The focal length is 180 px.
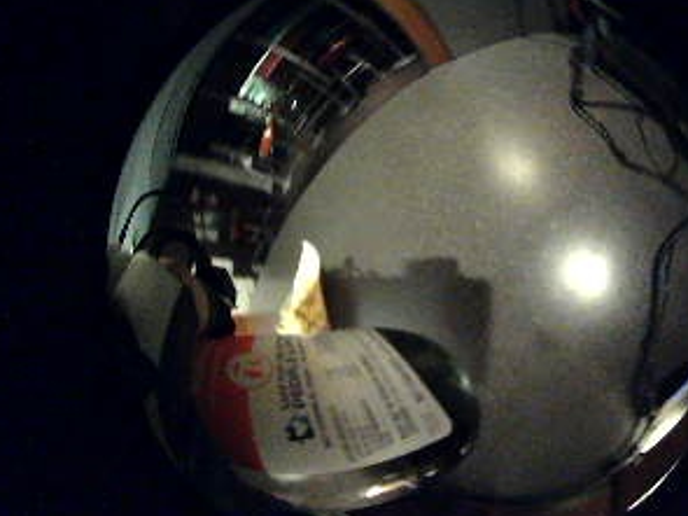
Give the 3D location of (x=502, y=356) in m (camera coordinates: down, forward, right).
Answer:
(0.074, 0.082, 0.109)

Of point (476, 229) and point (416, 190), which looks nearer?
point (476, 229)

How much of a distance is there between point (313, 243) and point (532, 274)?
27.9 centimetres

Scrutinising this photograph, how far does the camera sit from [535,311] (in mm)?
69

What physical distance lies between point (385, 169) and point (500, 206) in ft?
0.433

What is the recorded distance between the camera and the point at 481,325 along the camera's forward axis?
98mm

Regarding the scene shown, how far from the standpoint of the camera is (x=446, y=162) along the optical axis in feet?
0.423

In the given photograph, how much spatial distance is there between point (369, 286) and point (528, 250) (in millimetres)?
152

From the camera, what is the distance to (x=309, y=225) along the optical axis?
0.310 metres

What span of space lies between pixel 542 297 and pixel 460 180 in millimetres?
113

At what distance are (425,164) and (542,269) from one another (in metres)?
0.138

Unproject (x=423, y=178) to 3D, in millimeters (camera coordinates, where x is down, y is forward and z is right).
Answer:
(-77, 147, 72)

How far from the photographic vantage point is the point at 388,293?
170 mm

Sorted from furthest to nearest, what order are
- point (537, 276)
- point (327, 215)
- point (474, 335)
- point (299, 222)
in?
point (299, 222), point (327, 215), point (474, 335), point (537, 276)

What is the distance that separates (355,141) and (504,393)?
1.140ft

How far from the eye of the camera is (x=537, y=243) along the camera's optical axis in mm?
70

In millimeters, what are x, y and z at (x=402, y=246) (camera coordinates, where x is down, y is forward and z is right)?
(-11, 161, 55)

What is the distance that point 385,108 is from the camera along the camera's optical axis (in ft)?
0.655

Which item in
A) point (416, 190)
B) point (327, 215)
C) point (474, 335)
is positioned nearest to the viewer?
point (474, 335)

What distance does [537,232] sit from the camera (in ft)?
0.231

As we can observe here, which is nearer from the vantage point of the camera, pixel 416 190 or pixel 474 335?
pixel 474 335

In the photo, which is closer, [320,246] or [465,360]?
[465,360]

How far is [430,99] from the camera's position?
0.472 ft
